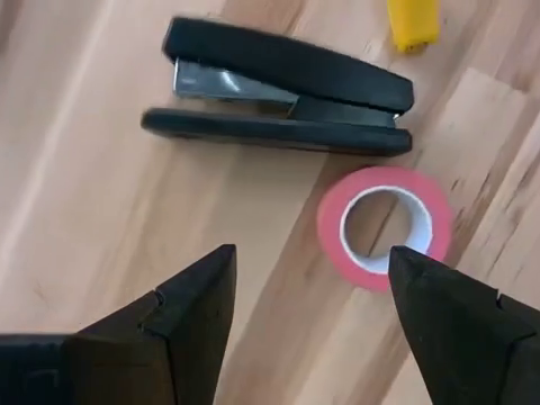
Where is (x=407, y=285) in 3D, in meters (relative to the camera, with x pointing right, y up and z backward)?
(0.035, -0.021, -0.092)

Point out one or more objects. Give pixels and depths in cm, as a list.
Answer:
- black stapler (279, 101): 16.8 cm
- pink tape (383, 225): 19.3 cm

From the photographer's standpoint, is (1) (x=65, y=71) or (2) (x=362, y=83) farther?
(1) (x=65, y=71)

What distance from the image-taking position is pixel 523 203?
0.616 ft

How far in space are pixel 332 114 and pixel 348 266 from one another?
7.1 cm

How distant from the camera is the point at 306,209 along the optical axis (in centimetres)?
19.5

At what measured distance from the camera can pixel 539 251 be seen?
19.0cm

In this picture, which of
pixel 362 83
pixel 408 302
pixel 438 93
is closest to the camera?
pixel 408 302

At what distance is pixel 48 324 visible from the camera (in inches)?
8.22

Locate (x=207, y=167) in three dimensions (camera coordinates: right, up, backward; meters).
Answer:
(-0.033, 0.019, -0.196)

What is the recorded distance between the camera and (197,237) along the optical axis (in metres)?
0.199

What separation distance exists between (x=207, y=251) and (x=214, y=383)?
0.117 m

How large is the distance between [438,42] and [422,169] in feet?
0.214

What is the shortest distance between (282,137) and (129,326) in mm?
115

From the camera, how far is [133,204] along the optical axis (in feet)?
0.655

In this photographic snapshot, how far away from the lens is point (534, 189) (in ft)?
0.613

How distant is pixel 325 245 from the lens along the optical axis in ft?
0.564

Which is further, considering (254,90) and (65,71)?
(65,71)
